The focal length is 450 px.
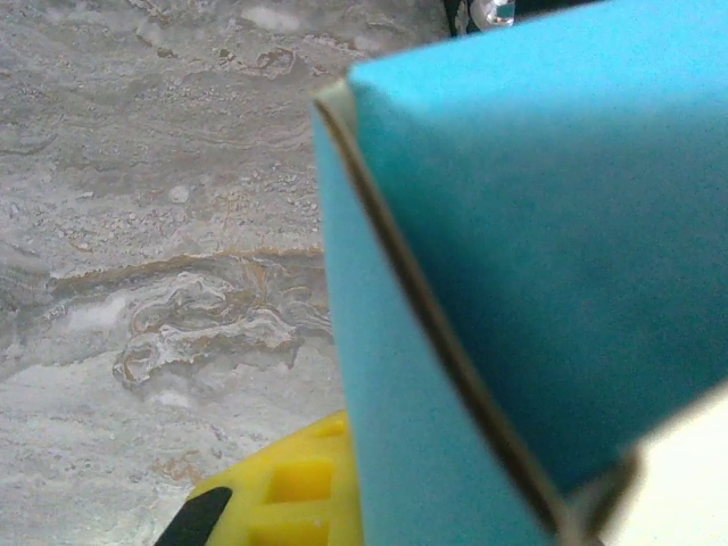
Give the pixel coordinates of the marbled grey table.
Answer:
[148,228]

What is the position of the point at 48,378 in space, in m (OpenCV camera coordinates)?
(-0.182, 0.059, 0.250)

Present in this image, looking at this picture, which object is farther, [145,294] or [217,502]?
[145,294]

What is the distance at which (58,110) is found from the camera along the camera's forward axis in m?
0.255

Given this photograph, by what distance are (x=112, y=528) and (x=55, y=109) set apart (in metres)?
0.240

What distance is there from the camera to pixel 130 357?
0.822ft

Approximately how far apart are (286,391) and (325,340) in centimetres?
3.6

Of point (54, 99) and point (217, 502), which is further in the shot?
point (54, 99)

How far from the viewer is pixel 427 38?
257mm

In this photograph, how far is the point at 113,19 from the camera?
25.6 cm

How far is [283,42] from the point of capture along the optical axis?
0.256m

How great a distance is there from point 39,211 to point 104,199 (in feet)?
0.124

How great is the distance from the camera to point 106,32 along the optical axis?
0.840 ft

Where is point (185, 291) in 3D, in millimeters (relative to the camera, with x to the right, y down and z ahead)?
(-104, 10, 252)

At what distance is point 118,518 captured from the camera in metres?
0.248

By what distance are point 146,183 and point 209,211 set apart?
40 mm

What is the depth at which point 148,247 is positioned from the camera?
25.2 centimetres
